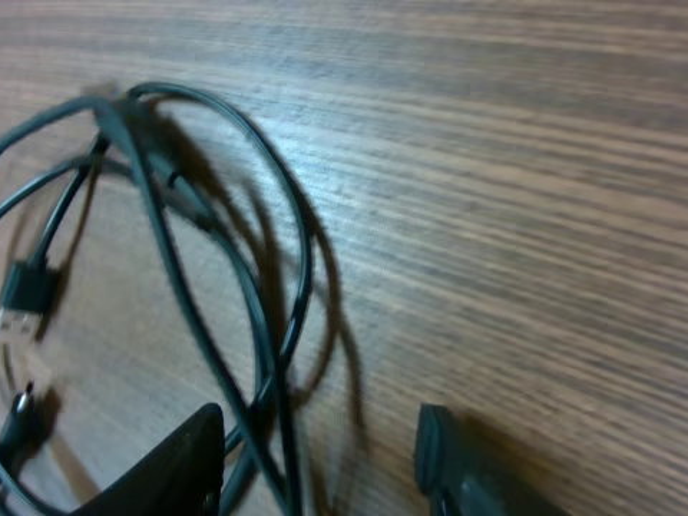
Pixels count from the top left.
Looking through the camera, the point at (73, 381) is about 149 mm away.
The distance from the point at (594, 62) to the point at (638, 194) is 29 mm.
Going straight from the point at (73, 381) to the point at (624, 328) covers 156 mm.
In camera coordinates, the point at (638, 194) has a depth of 89 mm.
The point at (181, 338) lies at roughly 132 mm from the camera.
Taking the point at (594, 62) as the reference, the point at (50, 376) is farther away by 59 mm.
